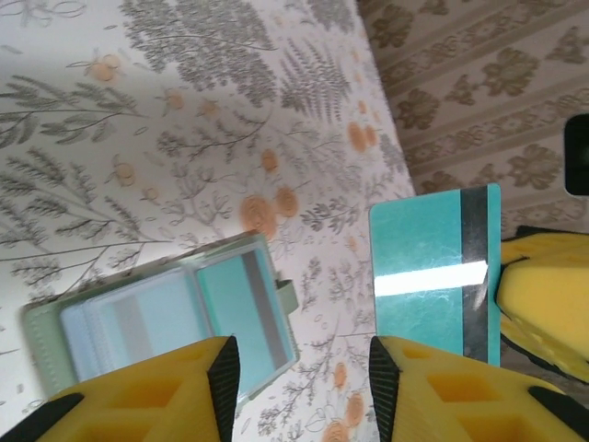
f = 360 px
### Left or right: which way must the jaws travel to line up with the teal credit card at <436, 241>?
right

### Based on the wrist camera, what up or down move of the end effector aligns it with the teal credit card at <436, 241> in centimetres? Use signs: + is up.
+1.5

### How far forward is the teal credit card at <436, 241>, measured from the fingertips along where the gripper points in centimetres?
3.2

